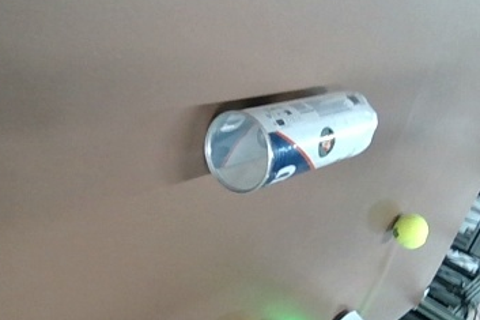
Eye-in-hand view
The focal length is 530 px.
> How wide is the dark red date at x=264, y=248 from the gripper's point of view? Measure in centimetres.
not in the image
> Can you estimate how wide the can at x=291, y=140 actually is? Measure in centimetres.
7.0 centimeters
